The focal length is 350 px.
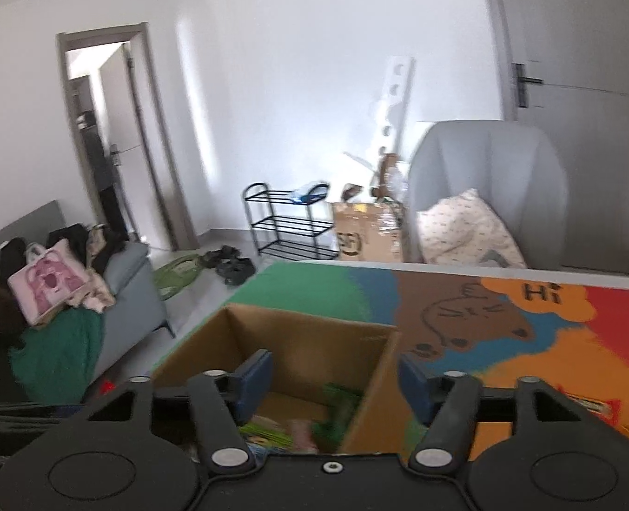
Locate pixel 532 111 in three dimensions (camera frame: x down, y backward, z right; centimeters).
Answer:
(-76.3, -141.9, 110.2)

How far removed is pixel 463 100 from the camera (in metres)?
1.59

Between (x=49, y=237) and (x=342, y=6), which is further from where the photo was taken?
(x=342, y=6)

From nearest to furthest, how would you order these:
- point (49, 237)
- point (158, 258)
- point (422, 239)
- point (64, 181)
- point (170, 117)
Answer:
1. point (422, 239)
2. point (49, 237)
3. point (64, 181)
4. point (170, 117)
5. point (158, 258)

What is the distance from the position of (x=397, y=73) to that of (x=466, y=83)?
37.4 centimetres

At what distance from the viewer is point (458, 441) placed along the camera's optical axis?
0.06 m

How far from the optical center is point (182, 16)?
216.8cm

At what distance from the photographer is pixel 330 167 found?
85.47 inches

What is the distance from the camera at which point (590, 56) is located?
109.7 cm

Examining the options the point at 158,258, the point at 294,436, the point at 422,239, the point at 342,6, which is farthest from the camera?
the point at 158,258

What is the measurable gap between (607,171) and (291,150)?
1963 millimetres

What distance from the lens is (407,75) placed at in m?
1.65

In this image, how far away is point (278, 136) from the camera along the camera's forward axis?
2272 millimetres

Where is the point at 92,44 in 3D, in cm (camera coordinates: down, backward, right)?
(-169.2, -194.5, -177.5)

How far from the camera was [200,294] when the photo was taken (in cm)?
218.8

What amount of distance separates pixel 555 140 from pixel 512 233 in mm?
1013

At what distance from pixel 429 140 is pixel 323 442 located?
0.94 m

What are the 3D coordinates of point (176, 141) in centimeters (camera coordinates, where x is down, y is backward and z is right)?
(-95.6, -263.4, -115.2)

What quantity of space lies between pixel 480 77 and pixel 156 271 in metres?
2.64

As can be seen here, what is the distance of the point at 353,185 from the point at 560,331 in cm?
167.7

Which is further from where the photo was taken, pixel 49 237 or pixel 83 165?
pixel 83 165

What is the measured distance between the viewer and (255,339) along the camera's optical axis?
300 mm
